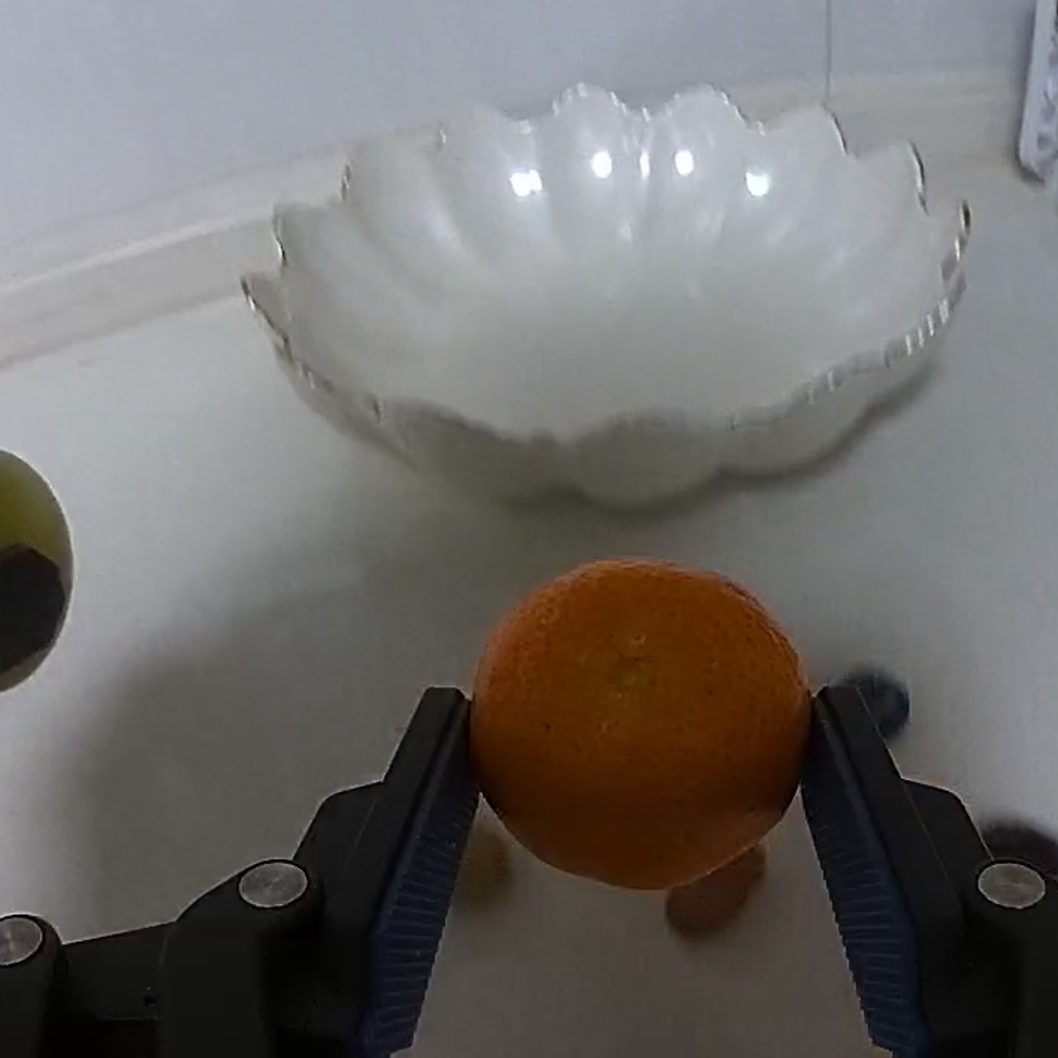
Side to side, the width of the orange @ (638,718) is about 0.040m.
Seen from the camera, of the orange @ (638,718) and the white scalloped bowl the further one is the white scalloped bowl.
